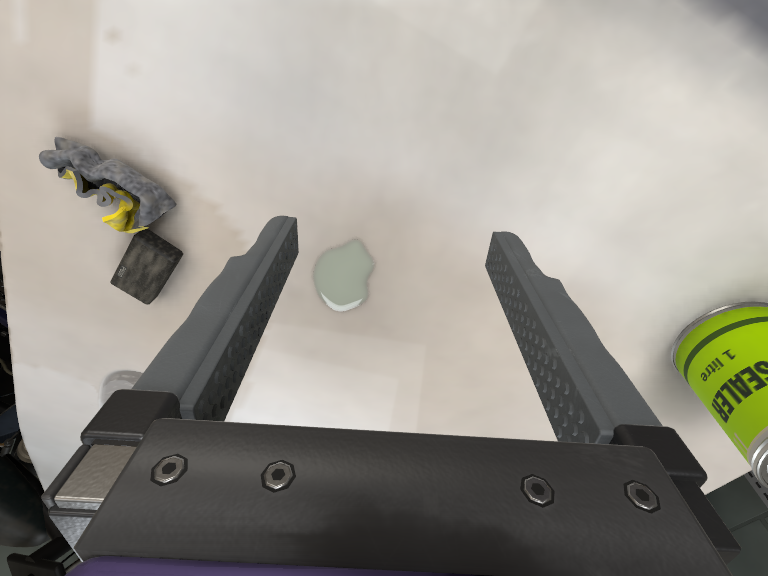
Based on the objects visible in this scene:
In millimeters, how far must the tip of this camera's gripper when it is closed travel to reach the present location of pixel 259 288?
69

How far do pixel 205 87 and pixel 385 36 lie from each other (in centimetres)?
15.7

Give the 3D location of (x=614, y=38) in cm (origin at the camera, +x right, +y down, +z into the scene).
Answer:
(17.2, -18.6, 29.2)

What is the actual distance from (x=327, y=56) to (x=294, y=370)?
0.361m

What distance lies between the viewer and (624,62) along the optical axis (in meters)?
0.299

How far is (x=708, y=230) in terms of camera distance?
0.365 metres

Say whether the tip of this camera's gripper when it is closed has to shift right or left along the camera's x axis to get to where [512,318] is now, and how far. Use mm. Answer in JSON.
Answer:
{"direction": "right", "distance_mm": 40}

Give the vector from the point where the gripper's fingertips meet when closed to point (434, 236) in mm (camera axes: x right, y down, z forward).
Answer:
(46, -32, 224)

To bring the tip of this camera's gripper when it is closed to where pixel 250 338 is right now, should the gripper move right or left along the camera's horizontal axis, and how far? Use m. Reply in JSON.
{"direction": "left", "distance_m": 0.041}

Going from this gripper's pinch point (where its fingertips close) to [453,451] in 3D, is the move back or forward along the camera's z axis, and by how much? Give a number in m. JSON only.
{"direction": "back", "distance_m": 0.107}

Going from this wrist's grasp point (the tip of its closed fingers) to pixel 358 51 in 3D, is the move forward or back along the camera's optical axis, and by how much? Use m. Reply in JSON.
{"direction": "forward", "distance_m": 0.142}

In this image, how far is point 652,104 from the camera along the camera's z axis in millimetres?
313

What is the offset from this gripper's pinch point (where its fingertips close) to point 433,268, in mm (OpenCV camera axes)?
(48, -1, 244)

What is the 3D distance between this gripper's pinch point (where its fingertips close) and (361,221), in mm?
228

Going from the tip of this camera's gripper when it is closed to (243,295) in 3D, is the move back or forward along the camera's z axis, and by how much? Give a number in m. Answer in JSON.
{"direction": "back", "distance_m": 0.056}

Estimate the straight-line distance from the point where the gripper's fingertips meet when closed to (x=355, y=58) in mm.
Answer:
220

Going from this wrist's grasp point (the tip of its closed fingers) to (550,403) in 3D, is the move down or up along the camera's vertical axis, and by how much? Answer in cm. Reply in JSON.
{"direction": "down", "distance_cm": 4.9}

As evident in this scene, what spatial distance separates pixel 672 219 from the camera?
14.24 inches

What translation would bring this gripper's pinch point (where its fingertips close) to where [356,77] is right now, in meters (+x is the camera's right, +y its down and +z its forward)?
(-0.027, -0.152, 0.152)

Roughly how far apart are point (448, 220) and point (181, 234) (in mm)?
278
